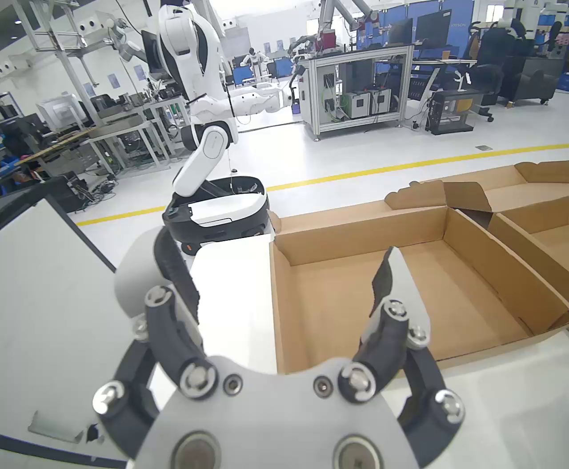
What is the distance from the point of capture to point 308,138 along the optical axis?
302.0cm

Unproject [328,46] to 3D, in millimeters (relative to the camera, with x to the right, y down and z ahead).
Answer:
(622, -2356, 2492)

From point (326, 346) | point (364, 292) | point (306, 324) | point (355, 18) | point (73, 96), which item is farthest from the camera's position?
point (73, 96)

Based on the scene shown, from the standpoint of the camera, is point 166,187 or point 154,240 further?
point 166,187

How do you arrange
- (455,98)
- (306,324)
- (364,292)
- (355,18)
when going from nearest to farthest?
(306,324) < (364,292) < (455,98) < (355,18)

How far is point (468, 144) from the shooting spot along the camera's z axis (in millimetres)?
2158

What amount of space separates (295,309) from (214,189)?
53.69 inches

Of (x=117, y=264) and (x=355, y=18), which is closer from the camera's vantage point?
(x=117, y=264)

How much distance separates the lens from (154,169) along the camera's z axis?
3216 millimetres

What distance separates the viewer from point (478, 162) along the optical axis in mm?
1876

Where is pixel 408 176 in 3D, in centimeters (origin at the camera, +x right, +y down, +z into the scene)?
(117.7, -55.2, 187.9)

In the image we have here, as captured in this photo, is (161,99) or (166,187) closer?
(166,187)

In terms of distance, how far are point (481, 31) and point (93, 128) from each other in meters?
5.558

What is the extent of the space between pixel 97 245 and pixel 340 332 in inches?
95.64

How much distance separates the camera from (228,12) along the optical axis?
401.5 cm

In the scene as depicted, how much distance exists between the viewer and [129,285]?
0.284 feet

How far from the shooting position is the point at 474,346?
0.792ft

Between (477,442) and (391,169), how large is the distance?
2214 mm

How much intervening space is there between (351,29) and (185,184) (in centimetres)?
334.2

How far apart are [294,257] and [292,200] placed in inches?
61.82

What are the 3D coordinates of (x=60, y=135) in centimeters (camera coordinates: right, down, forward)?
(-314.1, -147.5, 281.8)

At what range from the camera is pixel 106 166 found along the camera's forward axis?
3179mm

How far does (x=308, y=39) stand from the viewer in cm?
295.2
